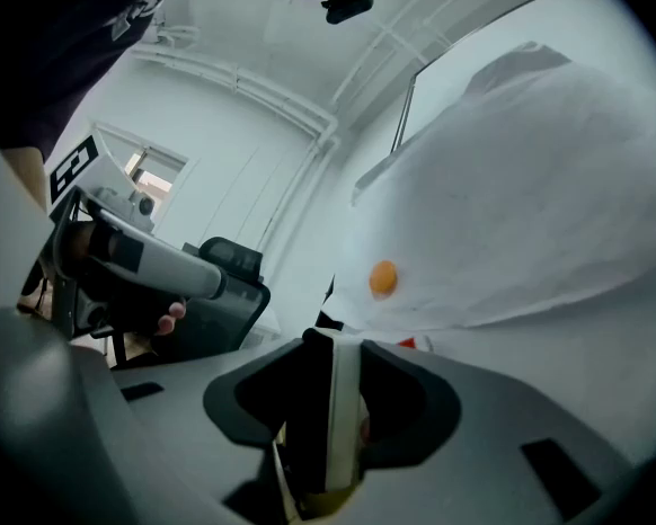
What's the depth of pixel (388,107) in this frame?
Roughly 1.6 metres
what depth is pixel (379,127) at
Roughly 1.5 metres
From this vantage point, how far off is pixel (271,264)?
Roughly 1.7 metres
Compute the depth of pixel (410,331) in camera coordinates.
Roughly 0.1 metres
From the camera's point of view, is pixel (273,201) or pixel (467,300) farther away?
Pixel (273,201)
